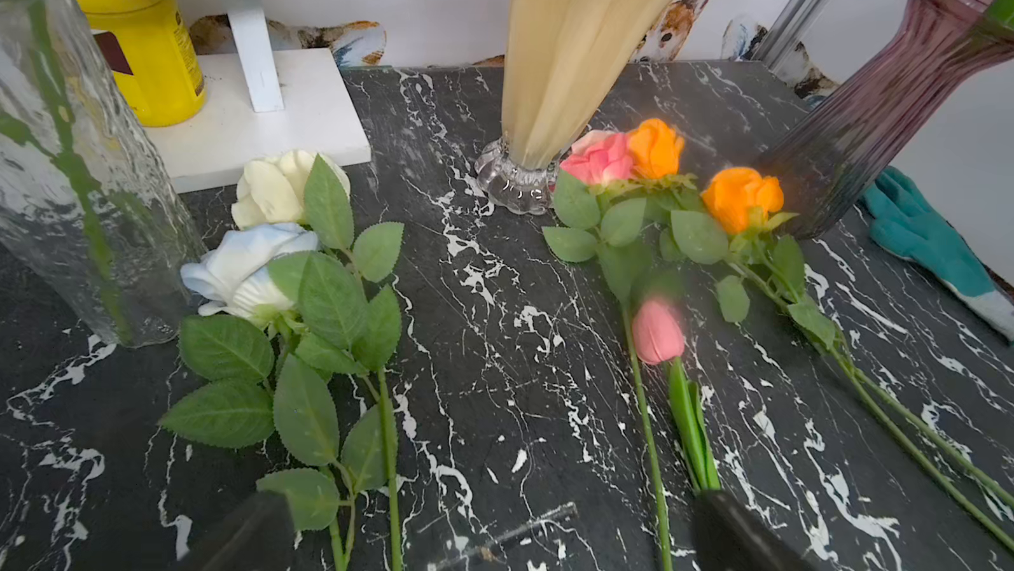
For this image, determine the depth of the teal glove. Answer in a sentence.
Answer:
The distance between the lens and the teal glove is 47.3 cm.
For this image, determine the depth of the pink tulip. Answer in a sentence.
Answer:
The distance between the lens and the pink tulip is 31.8 cm.
For this image, determine the depth of the dark purple vase. Answer in a sentence.
Answer:
The distance between the lens and the dark purple vase is 36.1 cm.
Planning a pinch grasp: is the pink tulip narrower than the 7 cm finger gap?
Answer:
Yes
Between the dark purple vase at pixel column 890, row 97 and the teal glove at pixel column 929, row 243, what's the distance? Answer in a sentence.
Answer:
A string stretched from the dark purple vase to the teal glove would measure 21.4 cm.
